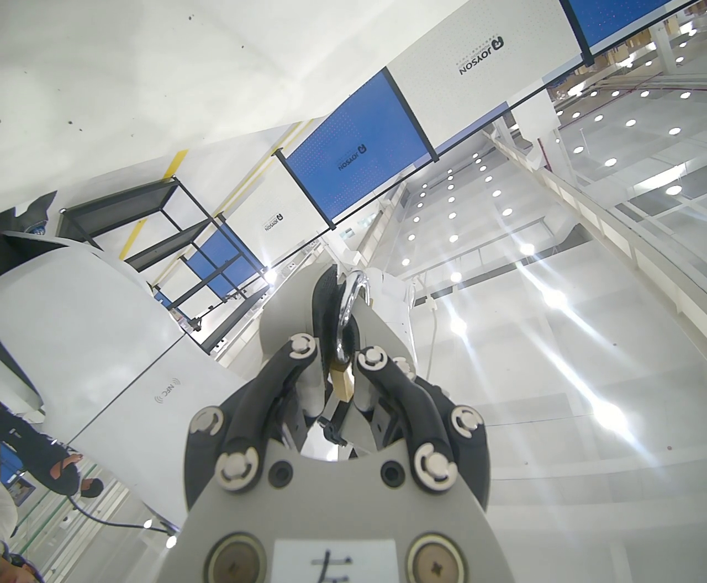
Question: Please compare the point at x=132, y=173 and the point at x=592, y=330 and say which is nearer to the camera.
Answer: point at x=132, y=173

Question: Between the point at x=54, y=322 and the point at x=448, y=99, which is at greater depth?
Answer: point at x=448, y=99

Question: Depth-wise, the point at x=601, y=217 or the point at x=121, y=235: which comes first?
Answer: point at x=121, y=235

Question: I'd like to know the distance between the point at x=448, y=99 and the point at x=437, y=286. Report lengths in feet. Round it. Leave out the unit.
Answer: 22

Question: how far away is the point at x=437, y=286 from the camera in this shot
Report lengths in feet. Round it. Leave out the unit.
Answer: 28

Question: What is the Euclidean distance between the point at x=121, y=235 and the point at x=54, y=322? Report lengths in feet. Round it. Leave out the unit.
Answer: 8

